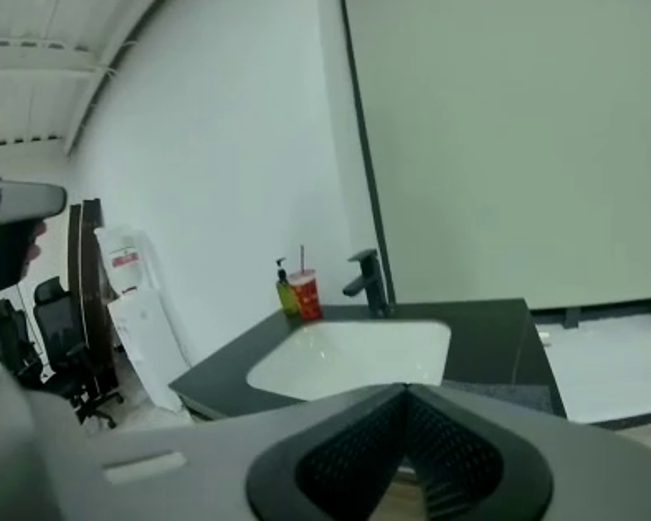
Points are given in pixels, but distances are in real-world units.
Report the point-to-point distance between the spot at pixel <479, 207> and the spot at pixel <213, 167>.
I'd say 107.7 cm.
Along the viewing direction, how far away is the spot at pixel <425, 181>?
79.3 cm or so.
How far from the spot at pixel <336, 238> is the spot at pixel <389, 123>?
I get 46.0 cm.
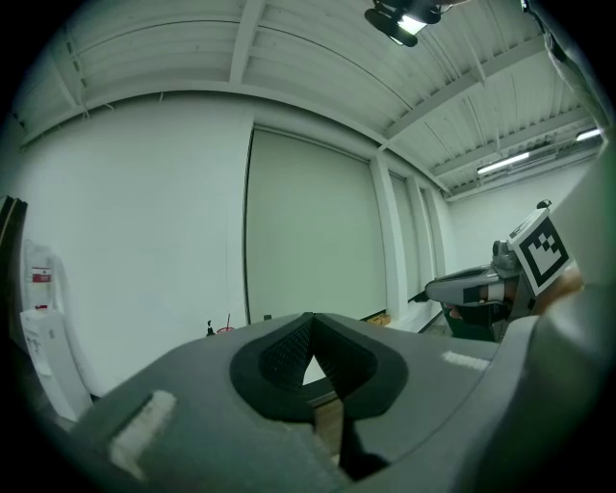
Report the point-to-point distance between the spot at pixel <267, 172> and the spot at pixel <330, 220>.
I'd say 69.8 cm.
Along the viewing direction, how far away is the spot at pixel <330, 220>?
132.0 cm or so.
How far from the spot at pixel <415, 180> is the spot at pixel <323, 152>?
I get 171.0 cm.
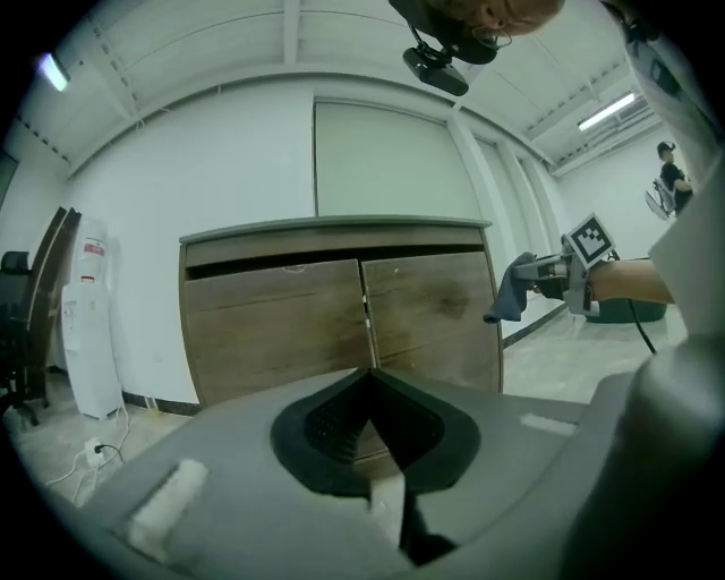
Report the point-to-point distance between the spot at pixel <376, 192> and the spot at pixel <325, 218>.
I'd say 101.5 cm.
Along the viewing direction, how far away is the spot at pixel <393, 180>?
118.1 cm or so.
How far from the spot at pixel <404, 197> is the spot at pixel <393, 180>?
I get 16.4 cm.
